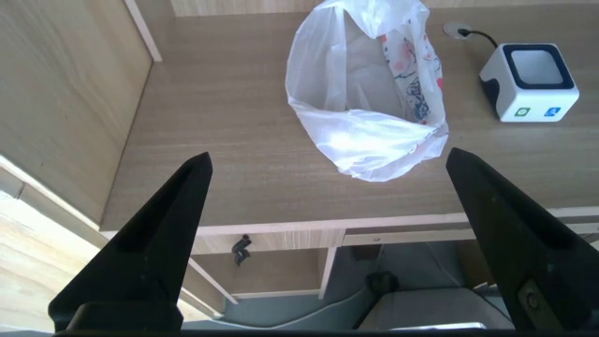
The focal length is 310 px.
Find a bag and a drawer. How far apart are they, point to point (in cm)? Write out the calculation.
Bag: pixel (365, 82), depth: about 51.8 cm
Drawer: pixel (323, 238), depth: about 48.4 cm
Gap in the image plane: about 26.2 cm
Depth gap = 51.8 - 48.4 = 3.4 cm
Straight-line distance = sqrt(gap in the image plane^2 + depth gap^2) = sqrt(26.2^2 + 3.4^2) = 26.4 cm
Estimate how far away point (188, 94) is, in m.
0.512
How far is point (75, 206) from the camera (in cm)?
34.9
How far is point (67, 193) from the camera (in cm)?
33.8
